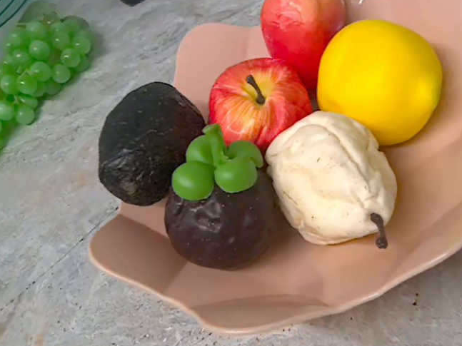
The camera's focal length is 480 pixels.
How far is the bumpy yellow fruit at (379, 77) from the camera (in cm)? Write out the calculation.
True span ≈ 7.0 cm
Edges: (327, 46), (434, 110)
Span in the image = √((434 − 327)² + (110 − 46)²) = 125 px
Depth = focal length × true span ÷ span in the image = 480 × 7.0 ÷ 125 = 26.9 cm
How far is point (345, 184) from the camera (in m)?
0.22
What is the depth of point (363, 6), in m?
0.33
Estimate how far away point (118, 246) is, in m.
0.25
